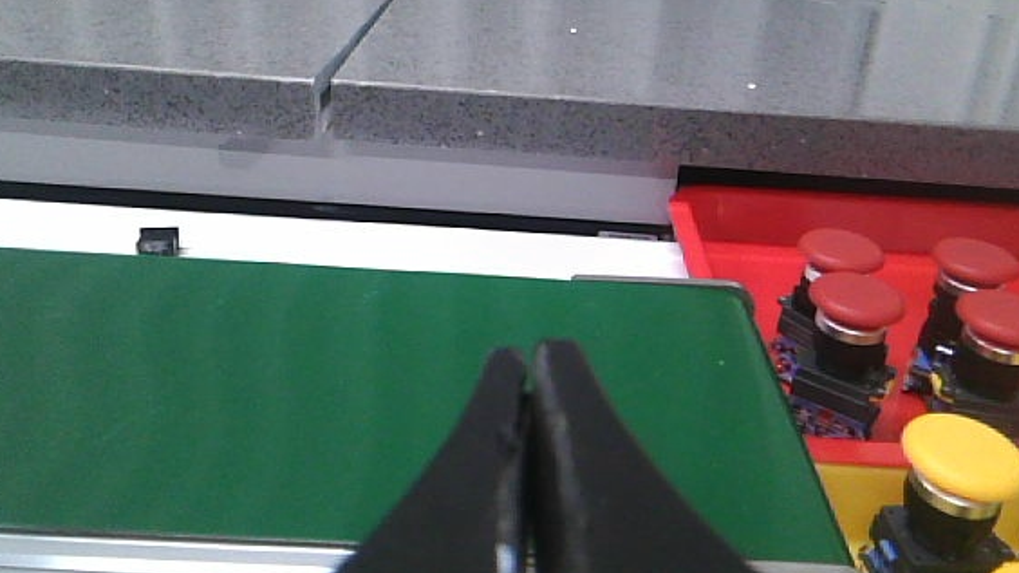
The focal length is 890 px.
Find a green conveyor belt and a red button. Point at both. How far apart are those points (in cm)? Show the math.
Green conveyor belt: pixel (145, 394), depth ~ 29.9 cm
Red button: pixel (855, 300), depth ~ 36.7 cm
Offset in the image plane ~ 26.3 cm
Depth offset = 36.7 - 29.9 = 6.8 cm
Straight-line distance = sqrt(offset in the image plane**2 + depth offset**2) = sqrt(26.3**2 + 6.8**2) = 27.2 cm
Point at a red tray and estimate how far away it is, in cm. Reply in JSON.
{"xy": [739, 235], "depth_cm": 57.2}
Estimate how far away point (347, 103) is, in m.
0.532
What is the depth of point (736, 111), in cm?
52.7
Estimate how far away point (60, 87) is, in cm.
53.0
